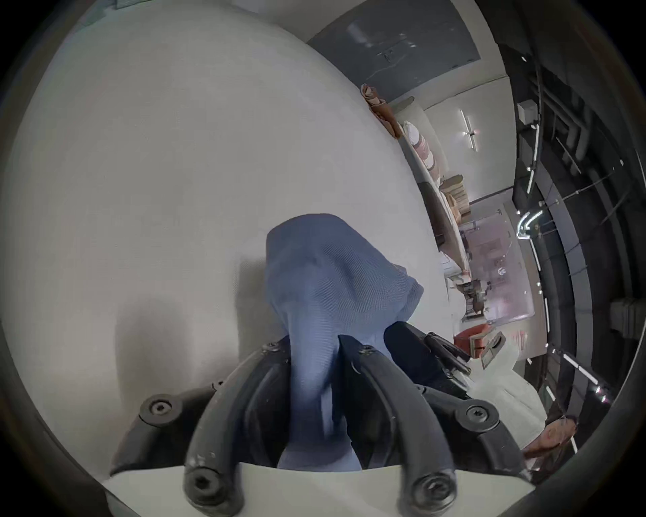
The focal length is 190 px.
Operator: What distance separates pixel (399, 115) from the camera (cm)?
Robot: 212.8 centimeters
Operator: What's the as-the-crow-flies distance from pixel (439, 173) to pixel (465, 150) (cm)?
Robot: 89.5 centimeters
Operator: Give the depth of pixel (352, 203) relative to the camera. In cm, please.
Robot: 26.3 centimeters
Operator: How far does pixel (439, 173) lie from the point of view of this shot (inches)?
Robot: 115.5 inches
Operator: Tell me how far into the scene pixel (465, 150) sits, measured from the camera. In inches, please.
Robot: 107.5 inches
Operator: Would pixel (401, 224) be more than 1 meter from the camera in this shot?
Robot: no
